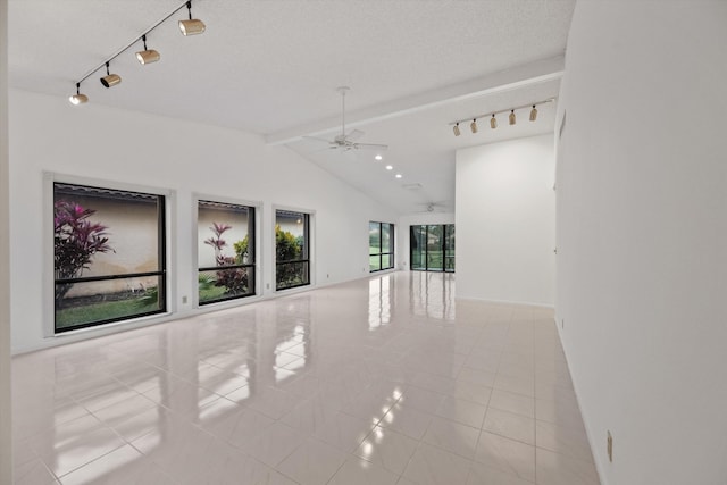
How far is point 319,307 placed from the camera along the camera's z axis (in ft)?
20.4

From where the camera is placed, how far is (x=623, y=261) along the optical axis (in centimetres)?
142

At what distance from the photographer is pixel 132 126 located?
466 cm

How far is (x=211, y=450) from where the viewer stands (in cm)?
198

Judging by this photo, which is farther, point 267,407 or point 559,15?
point 559,15

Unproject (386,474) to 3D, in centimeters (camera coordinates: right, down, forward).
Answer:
(14, 136, 179)

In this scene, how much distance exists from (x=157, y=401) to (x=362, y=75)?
4262 millimetres

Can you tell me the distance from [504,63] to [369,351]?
397 centimetres

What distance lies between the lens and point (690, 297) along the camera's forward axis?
2.79ft

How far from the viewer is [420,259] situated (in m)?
13.7

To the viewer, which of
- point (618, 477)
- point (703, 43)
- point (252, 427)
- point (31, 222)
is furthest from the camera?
point (31, 222)

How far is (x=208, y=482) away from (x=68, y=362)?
2.98m

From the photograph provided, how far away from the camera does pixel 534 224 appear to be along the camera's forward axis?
20.0ft

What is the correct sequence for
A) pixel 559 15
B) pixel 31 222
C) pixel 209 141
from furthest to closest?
pixel 209 141
pixel 31 222
pixel 559 15

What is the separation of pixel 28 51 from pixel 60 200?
189 centimetres

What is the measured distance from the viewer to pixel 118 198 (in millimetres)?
4758

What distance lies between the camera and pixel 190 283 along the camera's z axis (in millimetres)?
5496

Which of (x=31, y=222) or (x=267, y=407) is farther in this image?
(x=31, y=222)

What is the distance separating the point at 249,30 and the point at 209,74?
1.13 m

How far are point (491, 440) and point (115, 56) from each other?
5099 mm

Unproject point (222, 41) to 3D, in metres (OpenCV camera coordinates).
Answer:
(-1.51, -2.15, 3.25)

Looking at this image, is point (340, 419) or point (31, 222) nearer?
point (340, 419)

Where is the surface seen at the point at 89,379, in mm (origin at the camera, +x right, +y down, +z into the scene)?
(-2711, 1358, 3000)
